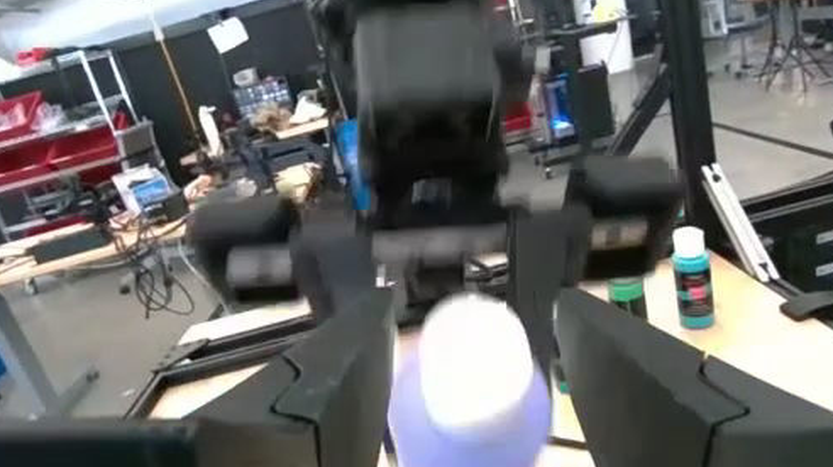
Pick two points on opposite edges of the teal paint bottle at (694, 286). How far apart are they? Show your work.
Actual size ~ 10.4 cm
Edges: (687, 226), (699, 329)
Apparent size = sqrt((699 - 687)**2 + (329 - 226)**2) = 104 px
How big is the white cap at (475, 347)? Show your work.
Actual size ~ 3.8 cm
Edges: (472, 292), (481, 439)
Apparent size = sqrt((481 - 472)**2 + (439 - 292)**2) = 147 px
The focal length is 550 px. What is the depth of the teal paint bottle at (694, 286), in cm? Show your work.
Depth = focal length * actual size / apparent size = 550 * 10.4 / 104 = 55.0 cm
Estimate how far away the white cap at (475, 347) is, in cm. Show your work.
Depth = focal length * actual size / apparent size = 550 * 3.8 / 147 = 14.2 cm
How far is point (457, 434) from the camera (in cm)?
14.3
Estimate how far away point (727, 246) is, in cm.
65.6
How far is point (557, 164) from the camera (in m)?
3.95
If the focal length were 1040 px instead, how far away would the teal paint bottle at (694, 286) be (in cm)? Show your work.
Depth = focal length * actual size / apparent size = 1040 * 10.4 / 104 = 104.0 cm
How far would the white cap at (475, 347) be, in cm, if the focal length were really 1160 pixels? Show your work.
Depth = focal length * actual size / apparent size = 1160 * 3.8 / 147 = 30.0 cm
